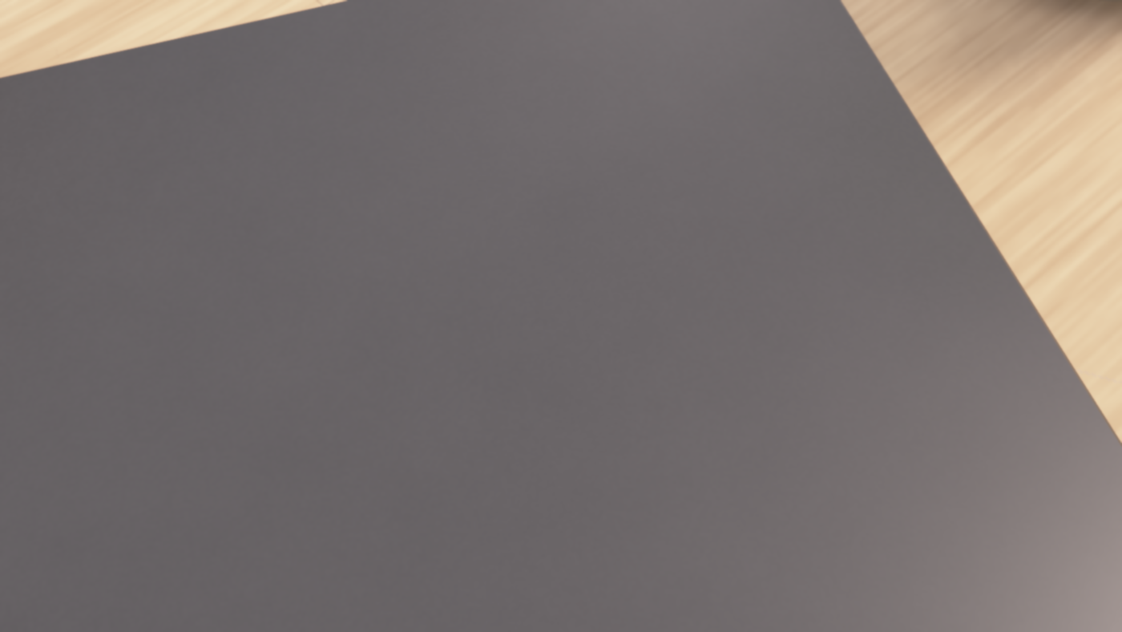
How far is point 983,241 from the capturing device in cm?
19.5

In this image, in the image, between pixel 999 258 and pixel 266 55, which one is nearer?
pixel 999 258

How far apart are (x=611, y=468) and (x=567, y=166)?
5.3cm

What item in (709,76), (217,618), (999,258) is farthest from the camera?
(709,76)

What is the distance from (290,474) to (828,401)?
0.231 feet

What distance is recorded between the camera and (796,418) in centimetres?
17.8

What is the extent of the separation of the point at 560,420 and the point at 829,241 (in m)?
0.05

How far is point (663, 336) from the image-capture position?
187mm

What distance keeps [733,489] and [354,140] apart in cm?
8.2

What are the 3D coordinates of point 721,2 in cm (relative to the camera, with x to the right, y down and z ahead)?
(2.6, -5.2, 22.7)

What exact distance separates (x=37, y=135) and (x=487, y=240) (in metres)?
0.07

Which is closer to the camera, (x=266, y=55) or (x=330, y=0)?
(x=266, y=55)

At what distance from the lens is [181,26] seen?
27.8cm

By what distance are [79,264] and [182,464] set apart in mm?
40

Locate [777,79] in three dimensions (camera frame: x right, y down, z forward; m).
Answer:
(0.034, -0.037, 0.216)

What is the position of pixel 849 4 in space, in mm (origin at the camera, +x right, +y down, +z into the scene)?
(58, -62, 274)

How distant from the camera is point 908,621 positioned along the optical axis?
0.529ft

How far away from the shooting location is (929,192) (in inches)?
7.89

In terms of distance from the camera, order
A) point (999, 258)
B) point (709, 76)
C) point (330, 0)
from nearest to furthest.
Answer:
point (999, 258) → point (709, 76) → point (330, 0)

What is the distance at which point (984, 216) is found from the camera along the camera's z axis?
0.788 ft

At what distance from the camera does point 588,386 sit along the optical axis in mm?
183

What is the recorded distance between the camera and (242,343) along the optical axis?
0.620ft

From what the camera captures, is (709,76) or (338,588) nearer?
(338,588)
